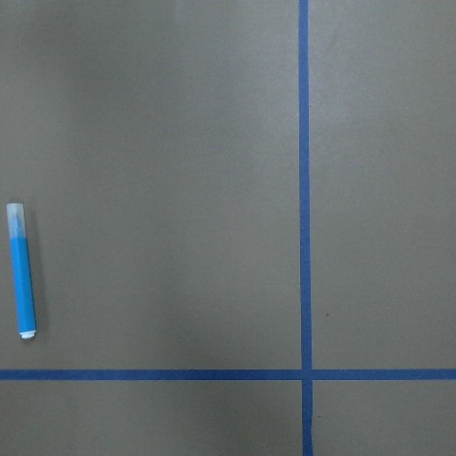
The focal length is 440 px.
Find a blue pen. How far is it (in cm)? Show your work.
Pixel: (27, 323)
Endpoints: (13, 203), (28, 338)
Size in pixels = sqrt((28 - 13)^2 + (338 - 203)^2) = 136 px
Actual size: about 13.3 cm
Distance from the camera = focal length * actual size / size in pixels = 440 * 13.3 / 136 = 43.0 cm
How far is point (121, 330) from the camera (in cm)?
42.8
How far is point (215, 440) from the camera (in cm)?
41.4
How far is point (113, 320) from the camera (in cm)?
42.9
